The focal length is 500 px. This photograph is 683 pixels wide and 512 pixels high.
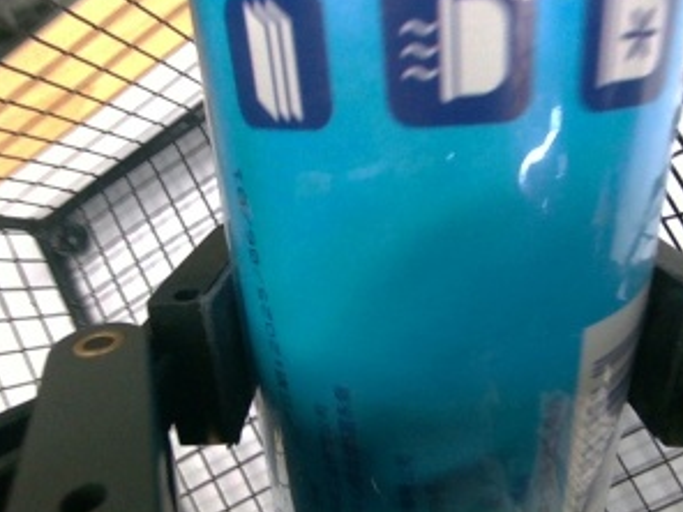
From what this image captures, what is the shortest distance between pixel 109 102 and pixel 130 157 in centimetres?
3.0

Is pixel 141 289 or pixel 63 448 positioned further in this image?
pixel 141 289

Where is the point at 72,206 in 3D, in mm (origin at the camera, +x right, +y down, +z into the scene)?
(-116, -21, 230)

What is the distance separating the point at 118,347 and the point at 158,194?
0.511 feet

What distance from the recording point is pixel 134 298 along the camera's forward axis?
22.3 cm

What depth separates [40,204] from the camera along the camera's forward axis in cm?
22.8

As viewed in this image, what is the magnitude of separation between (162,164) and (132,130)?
0.02m

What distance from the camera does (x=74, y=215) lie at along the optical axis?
231 millimetres

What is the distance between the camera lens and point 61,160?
212 mm

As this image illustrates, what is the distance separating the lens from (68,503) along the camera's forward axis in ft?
0.17

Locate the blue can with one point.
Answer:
(437, 270)

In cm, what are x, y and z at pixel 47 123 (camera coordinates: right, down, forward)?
(-10.3, -4.7, 18.9)

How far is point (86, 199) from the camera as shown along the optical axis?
22.8 centimetres

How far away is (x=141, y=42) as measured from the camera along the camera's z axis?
177 mm

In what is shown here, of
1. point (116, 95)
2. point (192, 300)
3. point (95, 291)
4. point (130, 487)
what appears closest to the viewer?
point (130, 487)

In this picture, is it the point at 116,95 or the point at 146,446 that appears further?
the point at 116,95

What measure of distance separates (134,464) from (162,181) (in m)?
0.18

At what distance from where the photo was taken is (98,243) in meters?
0.23
